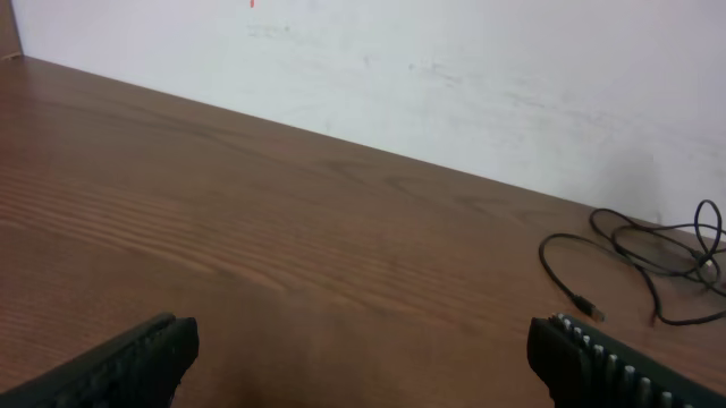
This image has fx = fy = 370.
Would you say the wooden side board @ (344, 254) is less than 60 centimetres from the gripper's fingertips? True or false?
True.
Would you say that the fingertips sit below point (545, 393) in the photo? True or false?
False.
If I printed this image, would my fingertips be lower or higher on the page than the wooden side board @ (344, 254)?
Lower.
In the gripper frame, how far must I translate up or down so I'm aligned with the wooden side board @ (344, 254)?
Down 14.0 centimetres.
